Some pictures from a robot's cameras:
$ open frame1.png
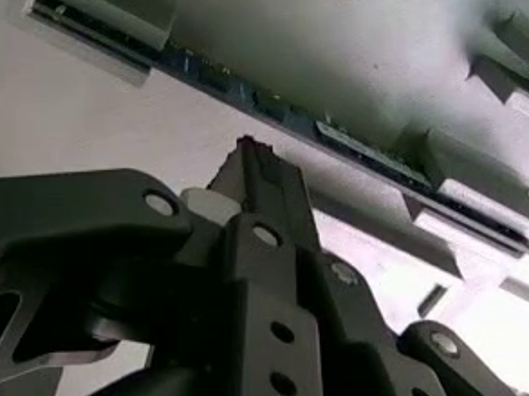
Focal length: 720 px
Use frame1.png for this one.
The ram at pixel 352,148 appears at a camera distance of 18.0 centimeters.
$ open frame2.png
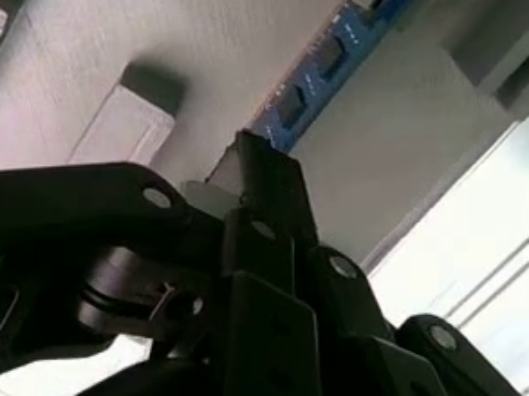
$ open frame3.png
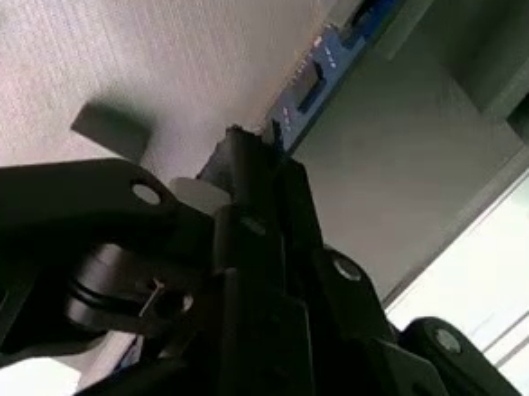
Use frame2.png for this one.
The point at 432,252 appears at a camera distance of 22.4 centimeters.
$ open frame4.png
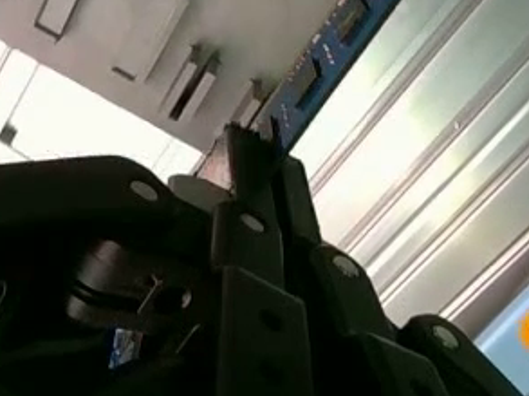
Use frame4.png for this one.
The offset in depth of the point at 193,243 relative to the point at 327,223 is -29.7 centimeters.
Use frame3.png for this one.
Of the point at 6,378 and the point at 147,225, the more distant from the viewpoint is the point at 6,378.
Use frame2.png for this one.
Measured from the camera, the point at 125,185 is 11.6 centimeters away.
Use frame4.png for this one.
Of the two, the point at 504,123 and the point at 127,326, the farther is the point at 504,123.
